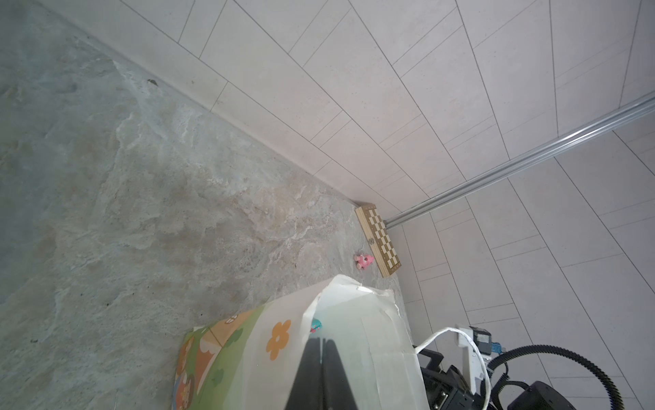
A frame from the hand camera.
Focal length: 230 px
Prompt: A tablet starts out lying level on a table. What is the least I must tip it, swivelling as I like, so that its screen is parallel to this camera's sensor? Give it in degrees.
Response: 58

